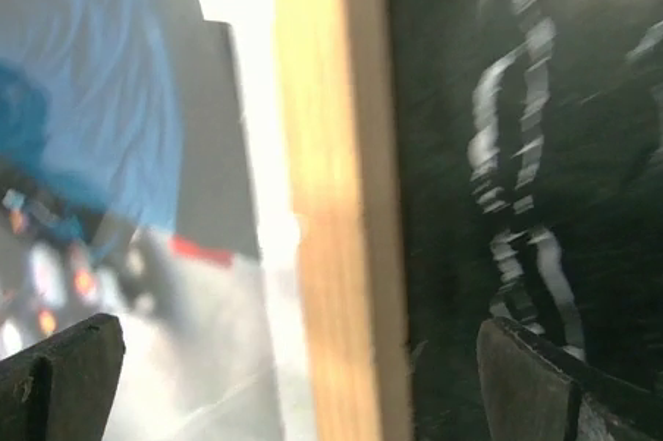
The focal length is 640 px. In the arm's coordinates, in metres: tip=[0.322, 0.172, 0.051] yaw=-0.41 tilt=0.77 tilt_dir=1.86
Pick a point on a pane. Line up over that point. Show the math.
Pane: at (6, 54)
Where the gripper would land: (341, 301)
Error right in the image: about -0.142 m
Error up in the image: about 0.061 m
Image right, in the arm's axes = (cos(yaw), sin(yaw)) = (cos(-0.41), sin(-0.41)) = (0.917, -0.399)
Image up, in the arm's axes = (-sin(yaw), cos(yaw)) = (0.399, 0.917)
Move = error right * image right + error up * image up = -0.142 * (0.917, -0.399) + 0.061 * (0.399, 0.917) = (-0.106, 0.113) m
New position = tip + move = (0.322, 0.172) + (-0.106, 0.113) = (0.216, 0.285) m
Distance to move = sqrt((-0.106)^2 + 0.113^2) = 0.155 m
Lined up to begin with (within 0.02 m)? 0.155 >= 0.02, so no
